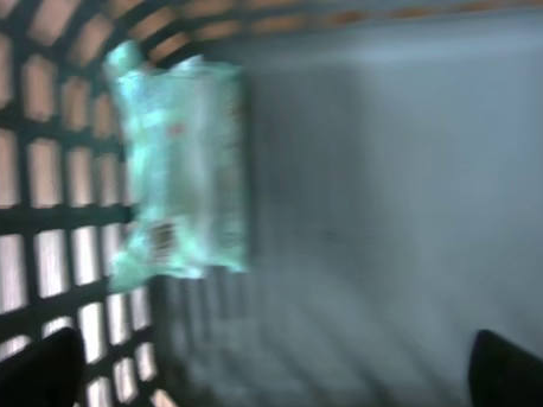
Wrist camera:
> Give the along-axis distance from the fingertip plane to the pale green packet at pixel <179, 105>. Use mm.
Roughly 131 millimetres.
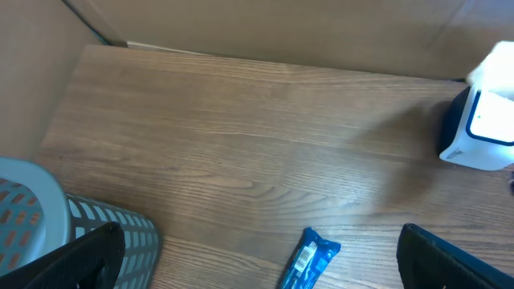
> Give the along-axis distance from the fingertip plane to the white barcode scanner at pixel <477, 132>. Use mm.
Roughly 289 millimetres.
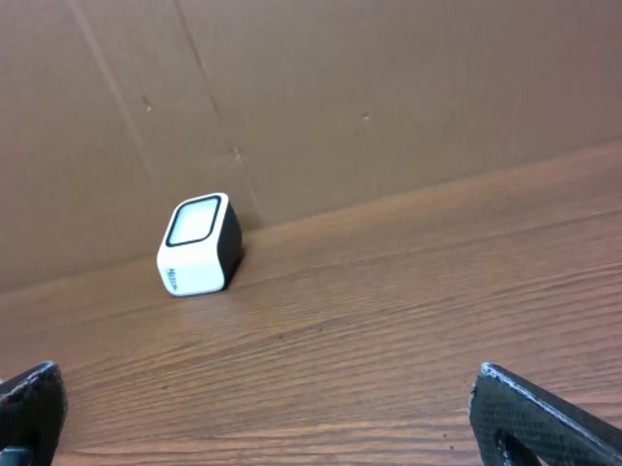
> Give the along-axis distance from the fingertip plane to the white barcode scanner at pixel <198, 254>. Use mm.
Roughly 384 millimetres.
